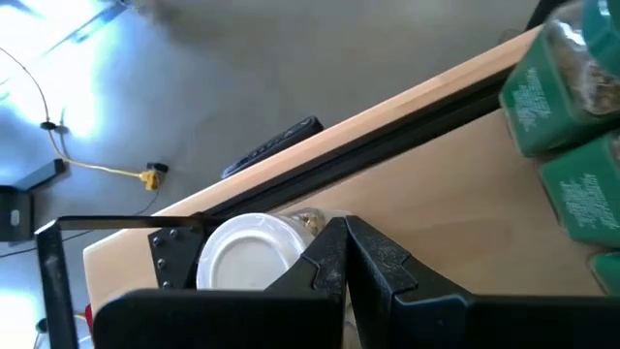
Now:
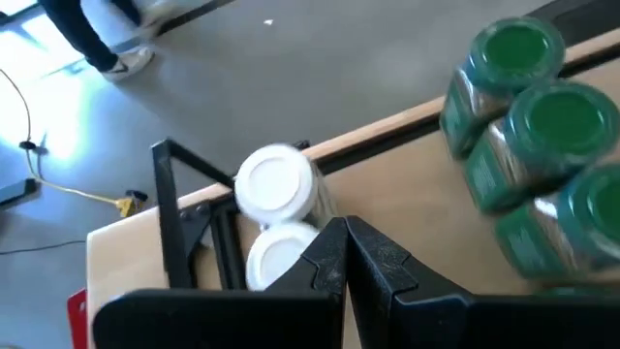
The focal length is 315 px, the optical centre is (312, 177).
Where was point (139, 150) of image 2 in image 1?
[154, 121]
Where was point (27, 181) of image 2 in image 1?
[56, 162]
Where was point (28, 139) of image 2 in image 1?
[47, 119]
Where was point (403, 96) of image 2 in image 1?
[430, 30]
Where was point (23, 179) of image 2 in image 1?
[52, 160]
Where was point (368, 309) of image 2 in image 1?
on the gripper
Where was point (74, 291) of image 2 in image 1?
hidden
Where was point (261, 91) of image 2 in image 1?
[269, 42]
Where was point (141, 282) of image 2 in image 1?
hidden
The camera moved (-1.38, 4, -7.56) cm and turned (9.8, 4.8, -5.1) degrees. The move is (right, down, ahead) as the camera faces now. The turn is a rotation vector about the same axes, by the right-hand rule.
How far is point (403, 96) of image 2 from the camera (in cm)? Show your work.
Match in image 1: (430, 30)
Lens distortion: small
With the camera's turn undone = (430, 30) rotated by (-9.8, -4.8, 5.1) degrees = (404, 103)
Shift in y = 103 - 96 = 7 px, too small to triangulate
Depth ≈ 120.3 cm
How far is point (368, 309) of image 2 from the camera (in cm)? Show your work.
Match in image 1: it moves with the camera, so can't triangulate
Depth ≈ 7.6 cm
